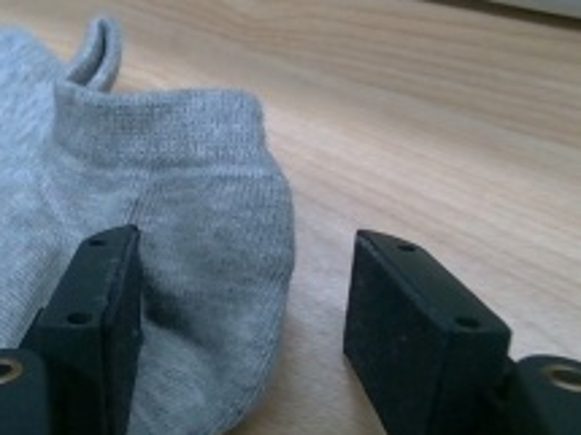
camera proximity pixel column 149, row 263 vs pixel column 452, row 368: Pixel column 452, row 368.
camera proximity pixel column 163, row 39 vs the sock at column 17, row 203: The sock at column 17, row 203.
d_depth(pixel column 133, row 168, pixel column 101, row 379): 3.1 cm.
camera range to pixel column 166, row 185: 9.3 cm.
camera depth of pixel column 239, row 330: 8.8 cm.
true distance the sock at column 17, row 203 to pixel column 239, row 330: 5.0 cm.
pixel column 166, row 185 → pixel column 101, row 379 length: 3.7 cm.
